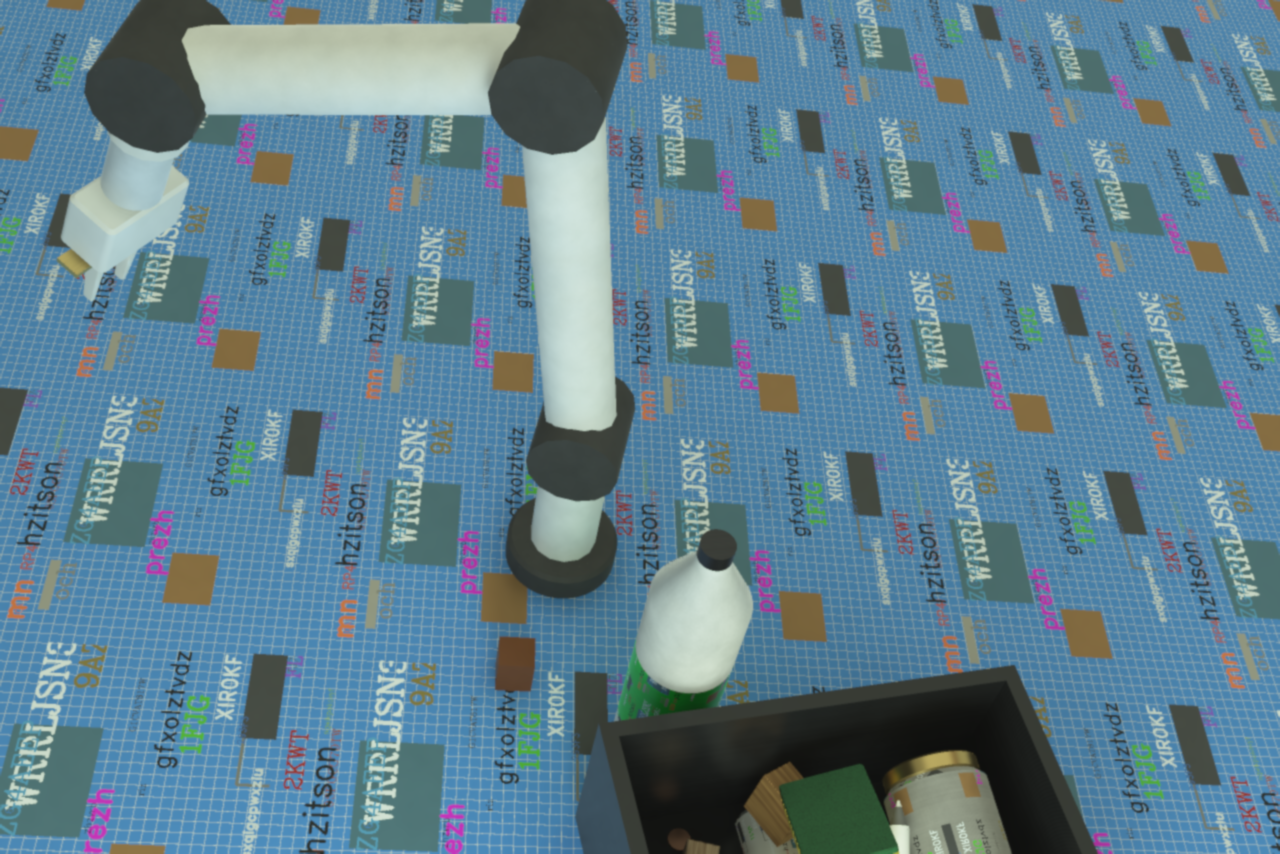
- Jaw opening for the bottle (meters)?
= 0.09
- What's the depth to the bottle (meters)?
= 1.25
